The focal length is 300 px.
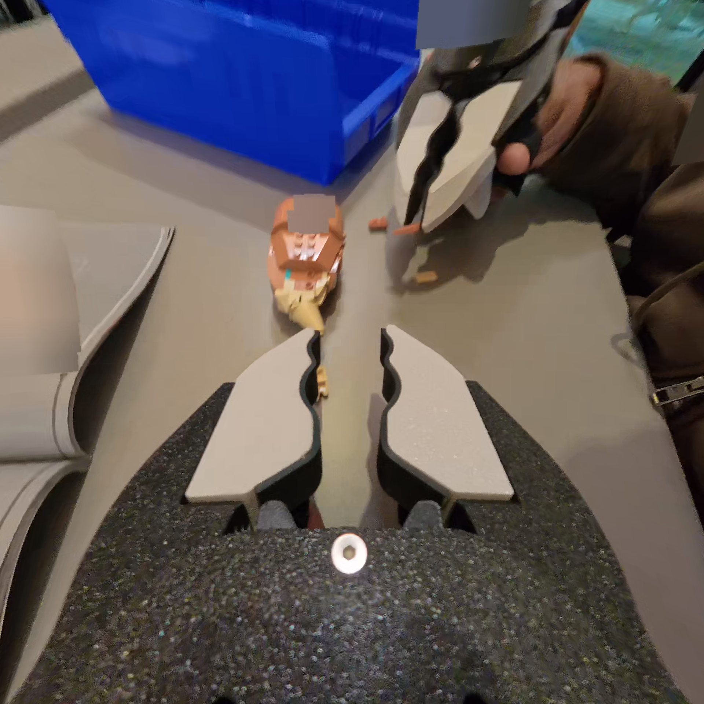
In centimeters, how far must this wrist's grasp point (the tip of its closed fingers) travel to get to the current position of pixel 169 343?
12.2

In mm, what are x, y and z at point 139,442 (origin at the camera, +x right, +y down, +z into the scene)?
(-112, 47, 156)

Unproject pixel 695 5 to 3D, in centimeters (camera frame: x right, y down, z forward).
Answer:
(376.4, -380.0, 323.8)

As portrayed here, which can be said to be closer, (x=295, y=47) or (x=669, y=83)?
(x=295, y=47)

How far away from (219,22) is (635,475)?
1.275ft

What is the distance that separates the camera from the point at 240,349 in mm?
189

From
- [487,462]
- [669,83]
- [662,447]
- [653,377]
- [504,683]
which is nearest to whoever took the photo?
[504,683]

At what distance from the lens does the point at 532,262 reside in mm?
256

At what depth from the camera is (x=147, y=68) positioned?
0.26 meters

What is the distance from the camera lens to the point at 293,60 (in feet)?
0.66

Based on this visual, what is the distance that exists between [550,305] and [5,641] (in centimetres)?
34.7

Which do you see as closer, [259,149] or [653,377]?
[653,377]

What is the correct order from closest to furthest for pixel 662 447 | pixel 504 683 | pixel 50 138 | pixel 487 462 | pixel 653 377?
1. pixel 504 683
2. pixel 487 462
3. pixel 662 447
4. pixel 653 377
5. pixel 50 138

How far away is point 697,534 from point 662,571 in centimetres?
3.3

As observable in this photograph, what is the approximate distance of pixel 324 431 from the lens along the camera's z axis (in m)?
0.17

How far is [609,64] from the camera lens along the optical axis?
0.23m

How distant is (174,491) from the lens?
0.06 metres

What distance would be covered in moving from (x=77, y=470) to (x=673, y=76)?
502.2 centimetres

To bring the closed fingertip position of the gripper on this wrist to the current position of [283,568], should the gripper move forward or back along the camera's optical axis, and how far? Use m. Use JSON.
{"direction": "back", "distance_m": 0.096}

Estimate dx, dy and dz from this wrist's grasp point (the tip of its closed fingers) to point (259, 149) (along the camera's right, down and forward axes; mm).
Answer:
(-86, -182, 134)

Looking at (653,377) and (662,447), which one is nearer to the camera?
(662,447)

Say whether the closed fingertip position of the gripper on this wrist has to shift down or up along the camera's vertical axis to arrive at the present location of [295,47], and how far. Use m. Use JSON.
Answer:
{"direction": "up", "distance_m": 0.191}

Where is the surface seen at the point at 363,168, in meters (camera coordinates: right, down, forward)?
(0.012, -0.191, 0.307)

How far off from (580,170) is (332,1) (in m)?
0.32

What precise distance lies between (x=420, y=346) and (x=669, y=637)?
0.582 ft

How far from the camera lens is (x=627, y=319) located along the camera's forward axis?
232 millimetres

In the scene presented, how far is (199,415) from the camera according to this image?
0.08 m
